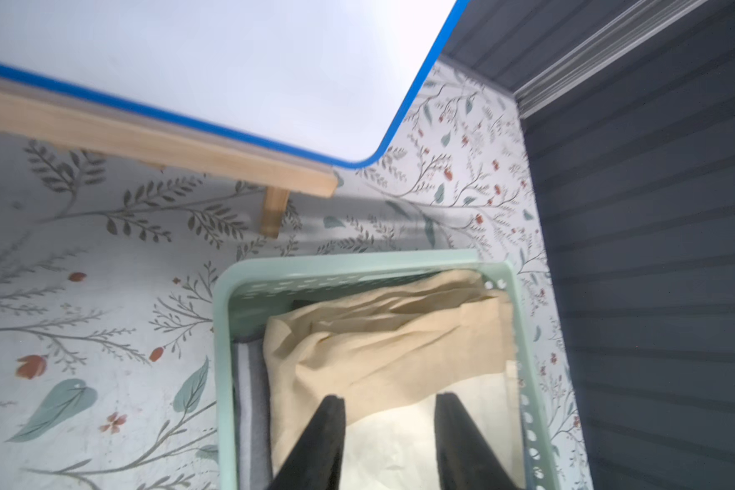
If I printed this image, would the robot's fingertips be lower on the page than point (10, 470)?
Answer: No.
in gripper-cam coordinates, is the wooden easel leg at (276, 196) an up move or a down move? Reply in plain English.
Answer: Needs to go up.
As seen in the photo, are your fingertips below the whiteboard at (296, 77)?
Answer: Yes.
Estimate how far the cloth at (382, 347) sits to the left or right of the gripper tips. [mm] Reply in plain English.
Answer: Just about 2 mm to the left.
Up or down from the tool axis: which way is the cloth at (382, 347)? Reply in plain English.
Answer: It's down.
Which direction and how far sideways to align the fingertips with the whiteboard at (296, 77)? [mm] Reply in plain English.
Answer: Around 44 mm to the left.
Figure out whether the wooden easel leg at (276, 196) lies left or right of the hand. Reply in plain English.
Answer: I'd say left.
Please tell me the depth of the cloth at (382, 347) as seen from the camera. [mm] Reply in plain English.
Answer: 182 mm or so.
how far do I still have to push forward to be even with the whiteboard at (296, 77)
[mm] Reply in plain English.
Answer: 95 mm in the pointing direction.
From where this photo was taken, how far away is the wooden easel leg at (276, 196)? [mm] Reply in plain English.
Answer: Estimated at 196 mm.
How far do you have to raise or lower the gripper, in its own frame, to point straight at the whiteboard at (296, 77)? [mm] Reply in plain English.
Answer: The gripper should go 97 mm up.
